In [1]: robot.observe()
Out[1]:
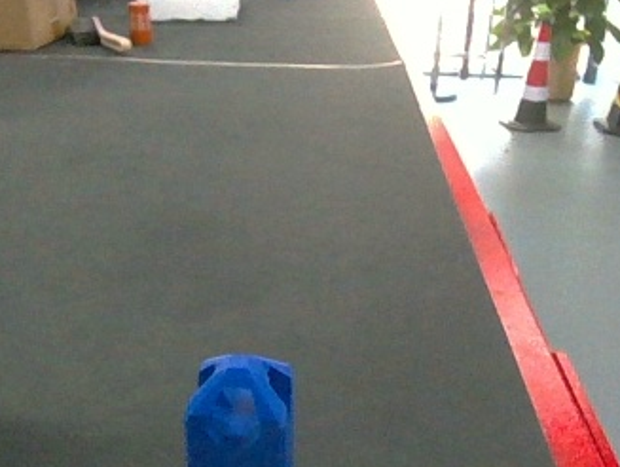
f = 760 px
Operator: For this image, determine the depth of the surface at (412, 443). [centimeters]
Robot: Around 44.1 cm.
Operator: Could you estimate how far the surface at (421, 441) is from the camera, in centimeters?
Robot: It's 44.1 cm away.
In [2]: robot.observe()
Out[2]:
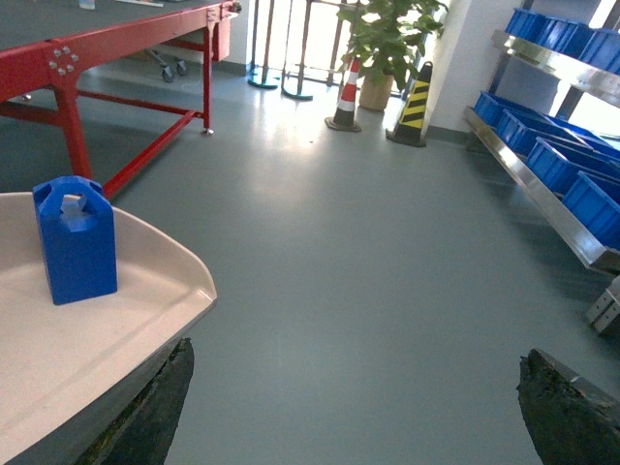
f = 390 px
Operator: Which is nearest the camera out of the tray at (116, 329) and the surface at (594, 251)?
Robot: The tray at (116, 329), it seems.
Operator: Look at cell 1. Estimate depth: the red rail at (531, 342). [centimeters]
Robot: The camera is 56.6 cm from the red rail at (531, 342).
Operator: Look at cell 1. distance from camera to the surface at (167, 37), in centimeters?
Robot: Estimated at 175.2 cm.
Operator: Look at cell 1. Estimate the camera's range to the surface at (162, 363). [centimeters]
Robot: About 51.9 cm from the camera.
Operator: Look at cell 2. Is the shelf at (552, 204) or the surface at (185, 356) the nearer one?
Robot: the surface at (185, 356)
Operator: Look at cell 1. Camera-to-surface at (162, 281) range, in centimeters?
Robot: Close to 63.7 cm.
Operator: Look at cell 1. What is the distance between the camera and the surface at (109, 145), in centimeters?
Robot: That's 99.3 cm.
